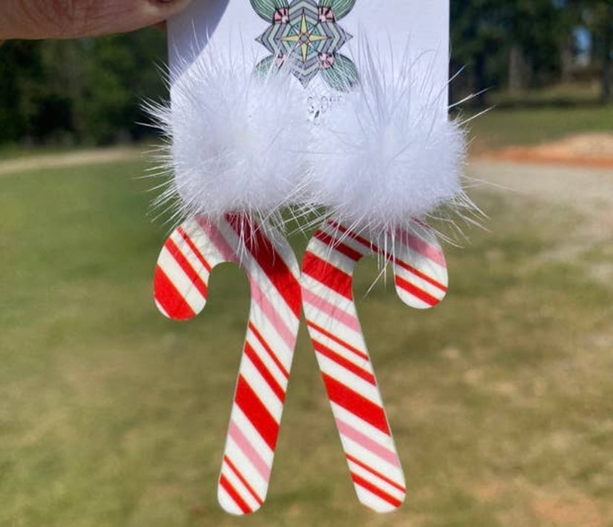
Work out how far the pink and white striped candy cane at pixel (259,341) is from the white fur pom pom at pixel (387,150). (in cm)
4.7
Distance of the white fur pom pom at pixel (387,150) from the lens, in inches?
7.2
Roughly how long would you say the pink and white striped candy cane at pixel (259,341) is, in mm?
56
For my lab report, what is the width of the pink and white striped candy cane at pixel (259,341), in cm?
2.6
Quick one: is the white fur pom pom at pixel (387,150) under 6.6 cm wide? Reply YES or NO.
YES
